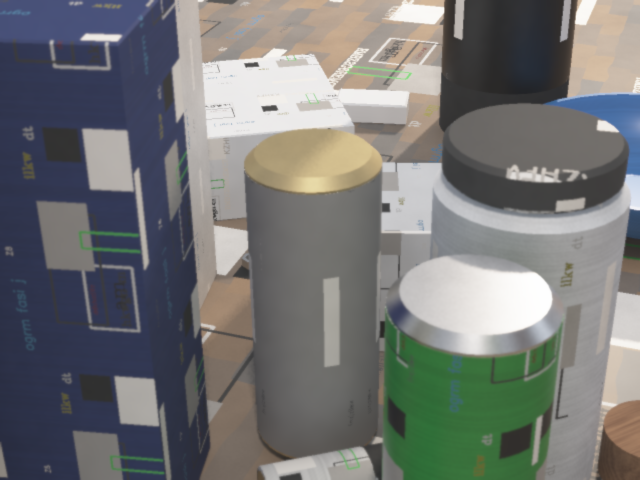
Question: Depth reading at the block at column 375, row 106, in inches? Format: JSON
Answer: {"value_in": 30.1}

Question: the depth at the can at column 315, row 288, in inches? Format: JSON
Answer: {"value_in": 16.2}

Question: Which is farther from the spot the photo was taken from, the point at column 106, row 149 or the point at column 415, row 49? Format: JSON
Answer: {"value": "point at column 415, row 49"}

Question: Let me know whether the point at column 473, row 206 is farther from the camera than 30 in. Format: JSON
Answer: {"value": false}

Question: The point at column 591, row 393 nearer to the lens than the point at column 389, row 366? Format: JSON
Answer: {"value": false}

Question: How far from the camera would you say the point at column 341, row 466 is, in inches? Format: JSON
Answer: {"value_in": 16.0}

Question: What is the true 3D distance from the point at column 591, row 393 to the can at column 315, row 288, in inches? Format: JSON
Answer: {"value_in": 4.4}

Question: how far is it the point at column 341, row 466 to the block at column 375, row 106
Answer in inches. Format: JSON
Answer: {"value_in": 15.8}

